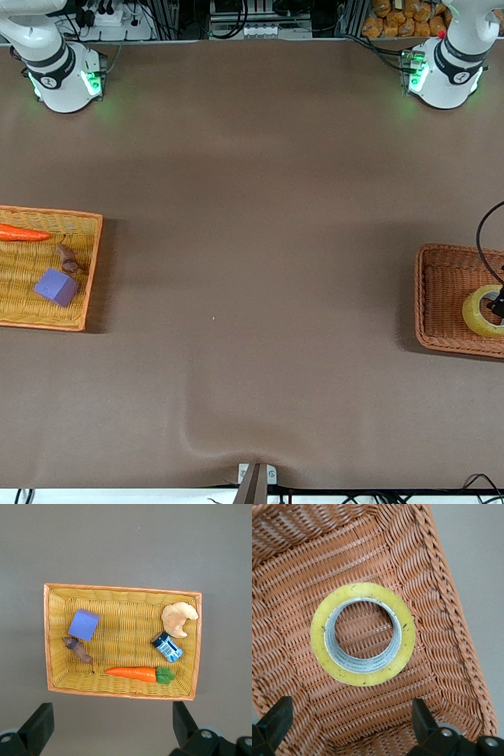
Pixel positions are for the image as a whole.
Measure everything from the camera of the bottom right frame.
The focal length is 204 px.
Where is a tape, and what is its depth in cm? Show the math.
Position in the image: (407, 641)
Edges: (310, 634), (415, 634)
Apparent size = 415 - 310 = 105 px
Real size ~ 11.2 cm
Distance = focal length * real size / apparent size = 204 * 11.2 / 105 = 21.8 cm
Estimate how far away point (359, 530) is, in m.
0.250
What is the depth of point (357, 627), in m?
0.269
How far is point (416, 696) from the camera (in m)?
0.283
